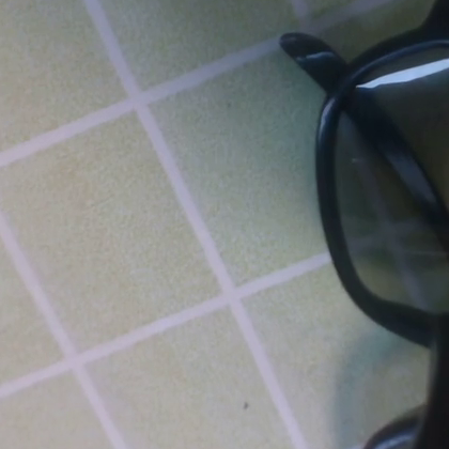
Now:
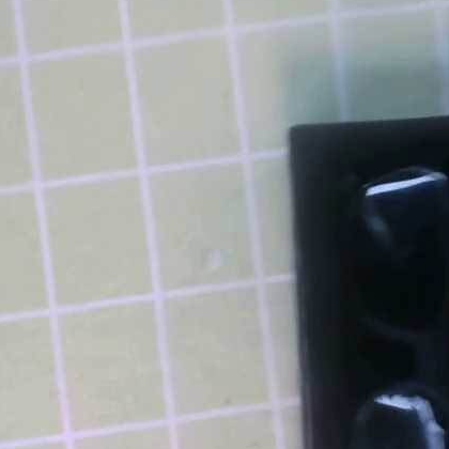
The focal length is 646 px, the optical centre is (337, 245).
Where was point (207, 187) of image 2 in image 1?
out of view
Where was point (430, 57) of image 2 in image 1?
out of view
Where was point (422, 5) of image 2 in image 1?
out of view
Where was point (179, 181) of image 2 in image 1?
out of view
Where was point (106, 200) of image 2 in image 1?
out of view
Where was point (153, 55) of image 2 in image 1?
out of view
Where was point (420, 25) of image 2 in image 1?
out of view
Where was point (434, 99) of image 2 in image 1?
out of view
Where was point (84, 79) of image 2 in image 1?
out of view
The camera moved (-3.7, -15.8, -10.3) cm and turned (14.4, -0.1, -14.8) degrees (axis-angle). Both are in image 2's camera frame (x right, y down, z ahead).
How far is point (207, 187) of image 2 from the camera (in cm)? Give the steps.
In image 1: out of view, so can't triangulate
Depth by eye: about 27.3 cm
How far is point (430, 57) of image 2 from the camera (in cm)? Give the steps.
In image 1: out of view, so can't triangulate
Depth by eye: about 27.5 cm
